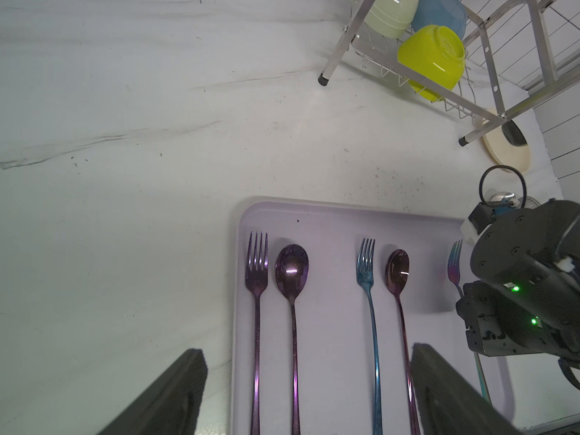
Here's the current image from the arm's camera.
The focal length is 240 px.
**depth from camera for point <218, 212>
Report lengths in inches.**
10.6

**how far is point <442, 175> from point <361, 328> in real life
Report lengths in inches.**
11.9

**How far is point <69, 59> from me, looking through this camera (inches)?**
10.1

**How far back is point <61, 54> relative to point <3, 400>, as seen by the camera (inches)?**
3.1

